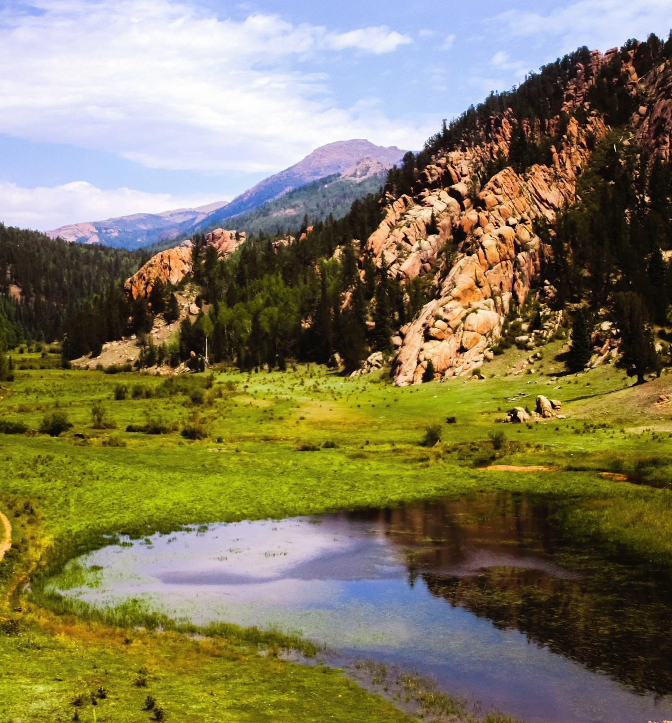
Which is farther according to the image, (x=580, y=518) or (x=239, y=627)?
(x=580, y=518)

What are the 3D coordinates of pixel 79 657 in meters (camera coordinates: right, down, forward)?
(-8.27, 9.58, 21.17)

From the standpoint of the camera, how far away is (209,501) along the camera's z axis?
47.7 meters

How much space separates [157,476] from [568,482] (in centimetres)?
3235

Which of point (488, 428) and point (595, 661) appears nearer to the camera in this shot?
point (595, 661)

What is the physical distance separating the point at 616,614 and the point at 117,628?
1957cm

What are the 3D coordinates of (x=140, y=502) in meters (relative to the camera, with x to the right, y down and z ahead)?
(-13.95, 10.06, 46.75)

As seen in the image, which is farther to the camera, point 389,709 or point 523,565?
point 523,565

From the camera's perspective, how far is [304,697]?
19.4m

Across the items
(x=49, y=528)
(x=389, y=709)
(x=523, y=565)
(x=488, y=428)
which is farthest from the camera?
(x=488, y=428)

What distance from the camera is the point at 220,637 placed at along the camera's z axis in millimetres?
24891

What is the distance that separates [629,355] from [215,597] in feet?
217

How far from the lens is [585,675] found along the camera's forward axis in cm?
2125

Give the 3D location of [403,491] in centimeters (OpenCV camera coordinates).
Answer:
(528, 1011, 5106)

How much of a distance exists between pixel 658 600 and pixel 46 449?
169 feet

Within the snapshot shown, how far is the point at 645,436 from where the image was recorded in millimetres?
61969

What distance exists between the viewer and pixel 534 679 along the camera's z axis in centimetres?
2100

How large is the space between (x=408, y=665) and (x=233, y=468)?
36592 millimetres

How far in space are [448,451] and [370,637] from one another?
3958cm

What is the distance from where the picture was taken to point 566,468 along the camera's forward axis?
5447cm

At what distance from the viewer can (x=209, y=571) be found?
3369 cm

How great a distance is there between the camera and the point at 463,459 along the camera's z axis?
60.8m

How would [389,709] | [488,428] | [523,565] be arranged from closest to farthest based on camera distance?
1. [389,709]
2. [523,565]
3. [488,428]
